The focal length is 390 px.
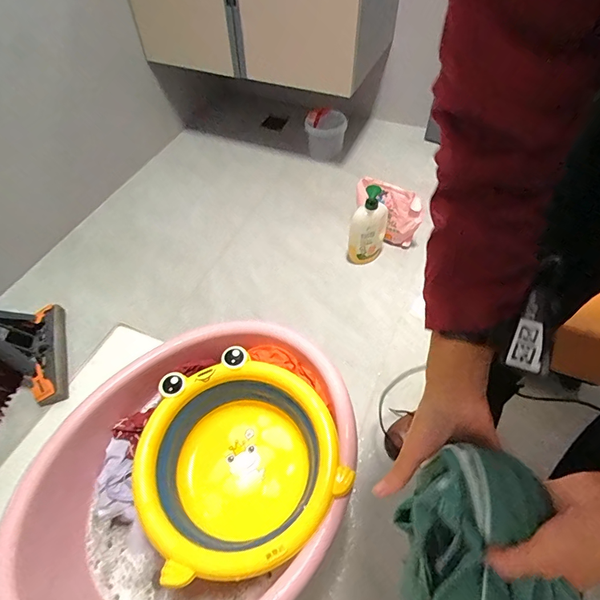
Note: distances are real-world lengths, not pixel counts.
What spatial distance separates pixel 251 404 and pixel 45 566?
0.412 metres

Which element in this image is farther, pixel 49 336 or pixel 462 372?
pixel 49 336

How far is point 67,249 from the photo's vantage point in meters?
1.230

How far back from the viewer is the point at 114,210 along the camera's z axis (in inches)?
52.55

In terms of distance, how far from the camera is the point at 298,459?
65.6 cm

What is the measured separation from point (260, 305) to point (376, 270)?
363 mm

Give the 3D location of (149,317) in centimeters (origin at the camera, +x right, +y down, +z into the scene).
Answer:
(-42.3, 4.9, 110.6)

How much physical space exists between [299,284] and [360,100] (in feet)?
2.761

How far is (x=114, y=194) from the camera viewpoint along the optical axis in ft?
4.535

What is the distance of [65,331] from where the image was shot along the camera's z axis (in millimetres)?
1058

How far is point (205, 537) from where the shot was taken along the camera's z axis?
1.767 ft

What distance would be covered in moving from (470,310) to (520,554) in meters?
0.180

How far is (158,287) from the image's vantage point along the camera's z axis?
1.188 meters

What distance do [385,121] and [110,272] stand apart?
1.155 metres

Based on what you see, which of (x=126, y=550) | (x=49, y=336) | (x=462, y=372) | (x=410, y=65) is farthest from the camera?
(x=410, y=65)

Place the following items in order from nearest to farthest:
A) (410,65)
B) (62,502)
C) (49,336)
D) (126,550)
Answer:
(126,550) → (62,502) → (49,336) → (410,65)

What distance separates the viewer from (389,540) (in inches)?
30.98

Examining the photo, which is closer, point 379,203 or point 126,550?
point 126,550

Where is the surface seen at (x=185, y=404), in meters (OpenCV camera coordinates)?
(-0.184, 0.167, 0.628)

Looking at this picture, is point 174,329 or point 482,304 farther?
point 174,329

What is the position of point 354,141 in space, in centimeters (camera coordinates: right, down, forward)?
(21.3, -61.9, 153.8)

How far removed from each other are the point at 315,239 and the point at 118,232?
0.645 meters

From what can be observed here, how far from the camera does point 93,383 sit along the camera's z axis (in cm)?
100.4
